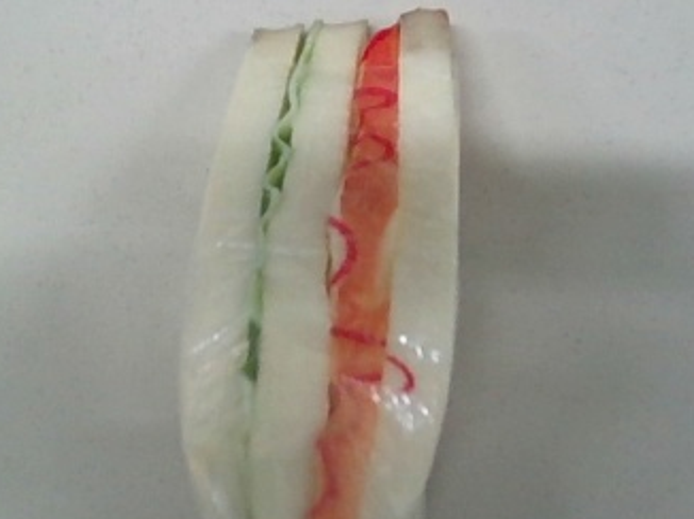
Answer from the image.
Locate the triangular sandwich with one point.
x=324, y=337
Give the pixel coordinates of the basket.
I'd need a view that shows the basket, and this one doesn't.
